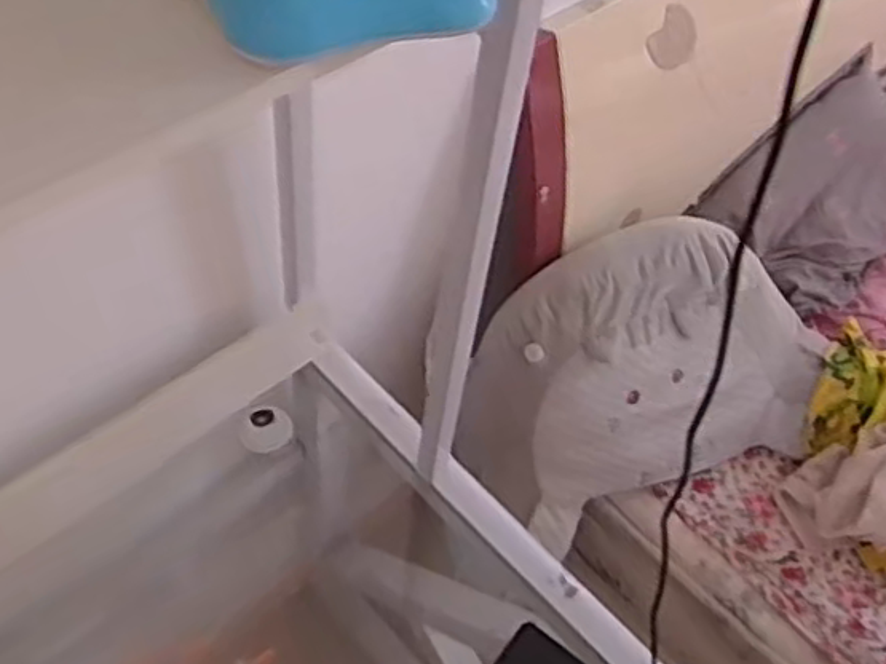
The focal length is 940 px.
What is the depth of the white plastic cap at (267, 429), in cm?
100.0
